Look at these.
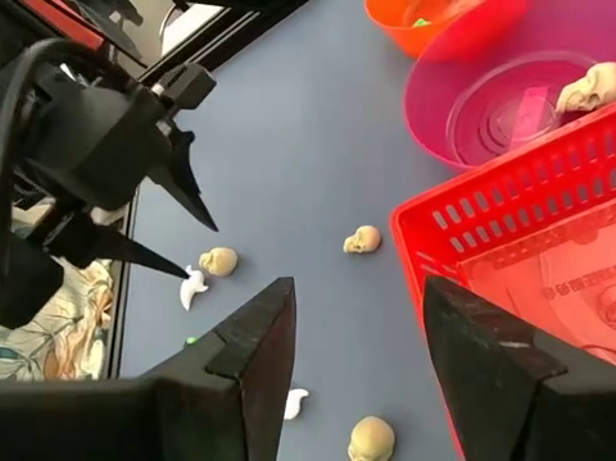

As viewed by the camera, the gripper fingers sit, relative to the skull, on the left.
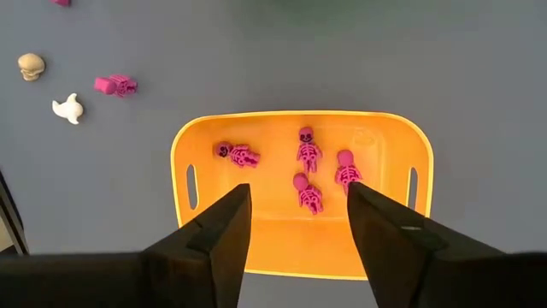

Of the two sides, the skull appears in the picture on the left.
